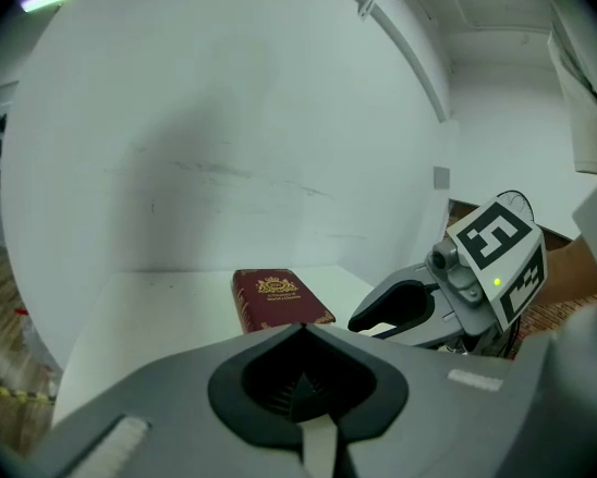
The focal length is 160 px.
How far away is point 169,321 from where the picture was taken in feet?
0.748

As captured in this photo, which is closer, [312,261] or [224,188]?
[224,188]

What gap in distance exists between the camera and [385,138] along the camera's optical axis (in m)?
0.666

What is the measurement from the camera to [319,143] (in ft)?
1.639

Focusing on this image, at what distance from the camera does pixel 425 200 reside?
3.791 ft

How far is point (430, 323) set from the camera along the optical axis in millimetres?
109

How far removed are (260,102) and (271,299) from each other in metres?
0.492

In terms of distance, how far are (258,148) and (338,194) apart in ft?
1.091

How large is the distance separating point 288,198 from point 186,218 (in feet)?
0.954

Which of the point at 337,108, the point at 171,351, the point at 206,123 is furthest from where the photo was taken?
the point at 337,108

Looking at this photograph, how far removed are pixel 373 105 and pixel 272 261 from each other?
0.772 m

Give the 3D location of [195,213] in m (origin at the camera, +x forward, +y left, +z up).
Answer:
(0.373, 0.258, 0.065)

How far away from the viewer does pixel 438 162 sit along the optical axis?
114.9 centimetres

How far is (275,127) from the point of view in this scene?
1.349 ft

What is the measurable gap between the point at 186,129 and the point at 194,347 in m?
0.448

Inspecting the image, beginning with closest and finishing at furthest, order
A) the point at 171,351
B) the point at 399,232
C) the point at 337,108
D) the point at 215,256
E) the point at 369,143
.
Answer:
the point at 171,351, the point at 215,256, the point at 337,108, the point at 369,143, the point at 399,232

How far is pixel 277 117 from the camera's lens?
40.3 centimetres

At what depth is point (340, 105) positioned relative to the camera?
48.9 cm

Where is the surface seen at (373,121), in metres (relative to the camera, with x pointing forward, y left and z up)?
(0.593, -0.318, 0.512)

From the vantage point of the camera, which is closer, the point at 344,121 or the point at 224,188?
the point at 224,188

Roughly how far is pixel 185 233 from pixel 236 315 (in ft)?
0.803

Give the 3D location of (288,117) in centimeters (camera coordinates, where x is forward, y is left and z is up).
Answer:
(41.8, 3.0, 35.4)

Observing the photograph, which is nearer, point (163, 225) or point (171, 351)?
point (171, 351)
